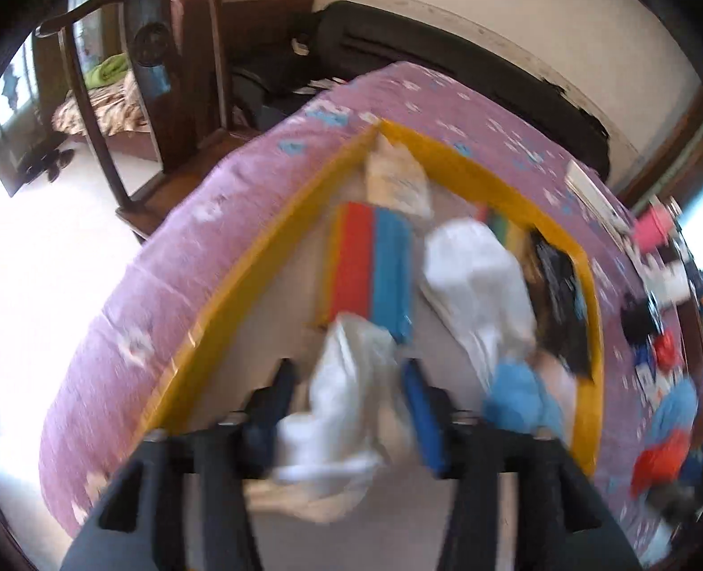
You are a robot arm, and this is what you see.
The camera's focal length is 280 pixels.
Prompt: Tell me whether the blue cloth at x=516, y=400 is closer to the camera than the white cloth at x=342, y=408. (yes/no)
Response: No.

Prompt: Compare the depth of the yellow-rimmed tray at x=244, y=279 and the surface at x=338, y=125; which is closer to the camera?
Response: The yellow-rimmed tray at x=244, y=279.

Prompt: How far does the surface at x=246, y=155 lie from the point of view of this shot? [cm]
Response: About 18.9 centimetres.

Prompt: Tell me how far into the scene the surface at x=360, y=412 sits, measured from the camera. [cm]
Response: About 8.5 centimetres.

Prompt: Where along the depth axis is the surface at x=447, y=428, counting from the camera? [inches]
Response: About 2.8 inches.

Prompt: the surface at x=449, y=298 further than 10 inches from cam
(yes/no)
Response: No.

